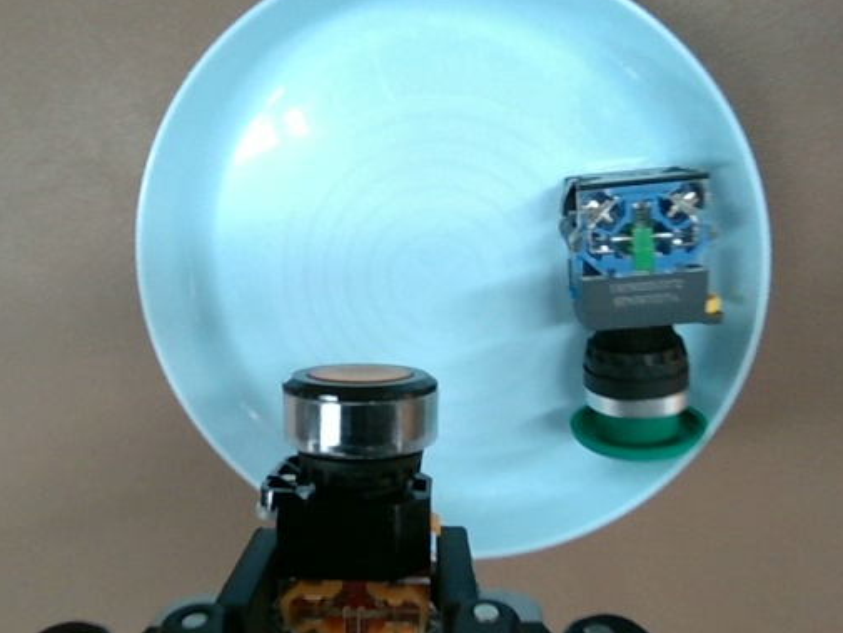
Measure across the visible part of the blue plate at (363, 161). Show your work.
True size: about 18.1 cm
Edge pixels: (154, 145), (761, 336)
Size in pixels = sqrt((761 - 154)^2 + (336 - 145)^2) = 636 px
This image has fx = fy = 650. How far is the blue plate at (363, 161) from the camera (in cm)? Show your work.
Depth = focal length * true size / size in pixels = 650 * 18.1 / 636 = 18.5 cm
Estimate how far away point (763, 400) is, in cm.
20.6
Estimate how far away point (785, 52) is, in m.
0.174
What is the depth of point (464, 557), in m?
0.144
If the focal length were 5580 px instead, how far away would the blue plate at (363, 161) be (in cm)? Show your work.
Depth = focal length * true size / size in pixels = 5580 * 18.1 / 636 = 158.8 cm
